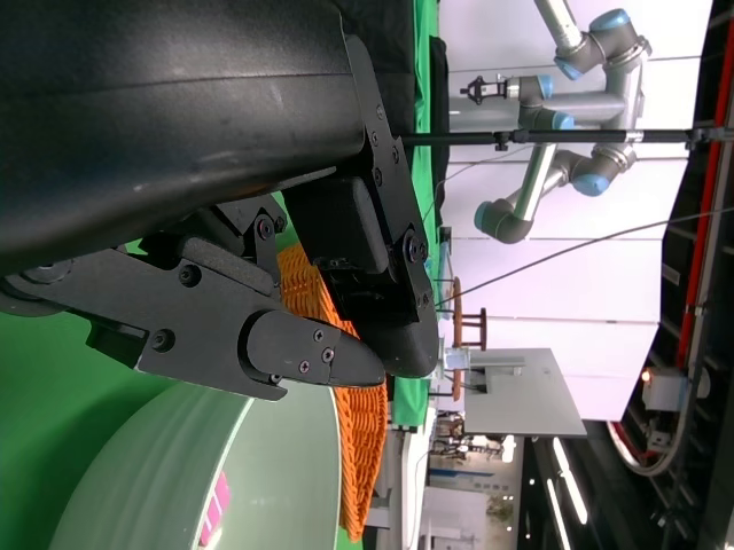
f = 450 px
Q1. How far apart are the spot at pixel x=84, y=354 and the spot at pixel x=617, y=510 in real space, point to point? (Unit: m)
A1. About 6.30 m apart.

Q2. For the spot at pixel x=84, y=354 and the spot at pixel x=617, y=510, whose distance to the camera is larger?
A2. The farther one is the spot at pixel x=617, y=510.

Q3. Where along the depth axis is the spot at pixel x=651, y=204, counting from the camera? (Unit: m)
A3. Estimated at 1.99 m.

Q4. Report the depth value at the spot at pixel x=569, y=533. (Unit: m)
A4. It's about 5.76 m away.

